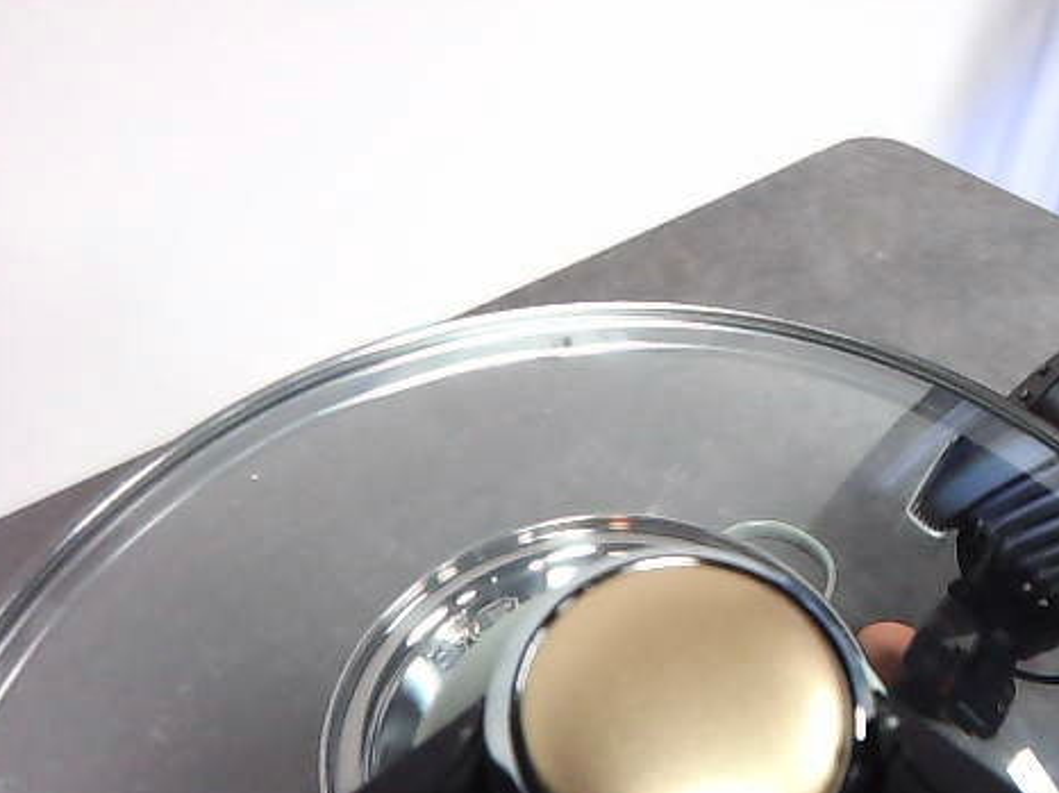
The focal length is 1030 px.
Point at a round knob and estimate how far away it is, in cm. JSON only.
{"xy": [687, 705], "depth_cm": 11.0}
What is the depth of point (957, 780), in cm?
10.4
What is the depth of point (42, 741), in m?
0.576
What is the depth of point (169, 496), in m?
0.254
